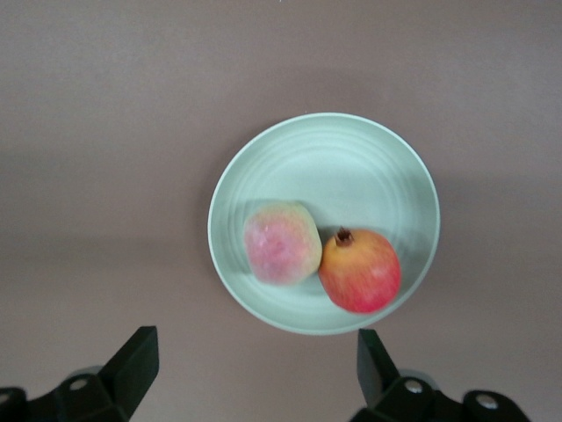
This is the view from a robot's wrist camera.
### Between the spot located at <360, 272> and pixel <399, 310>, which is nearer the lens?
the spot located at <360, 272>

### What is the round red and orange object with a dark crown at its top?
A pomegranate

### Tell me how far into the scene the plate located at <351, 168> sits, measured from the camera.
around 33.6 cm

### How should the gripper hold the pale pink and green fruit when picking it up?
Gently, around its sides

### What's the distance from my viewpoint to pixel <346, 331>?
around 35.5 cm

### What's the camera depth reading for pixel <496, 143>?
around 33.7 cm

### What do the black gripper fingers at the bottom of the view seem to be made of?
Hard plastic or metal

